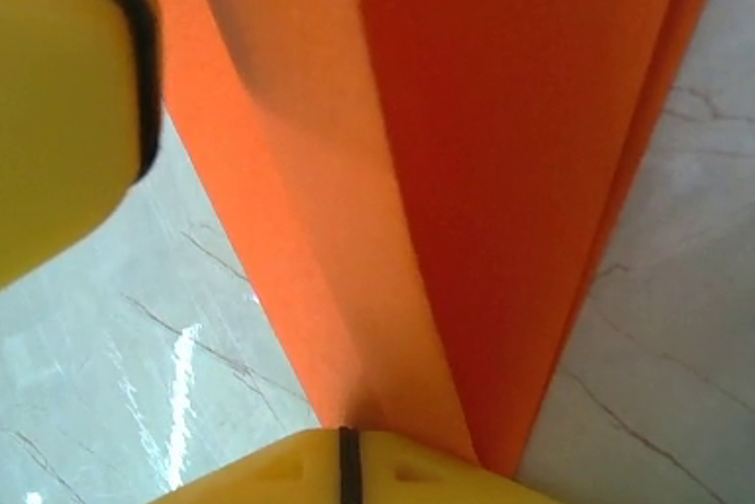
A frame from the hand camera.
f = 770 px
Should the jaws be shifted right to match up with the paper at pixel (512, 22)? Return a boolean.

true

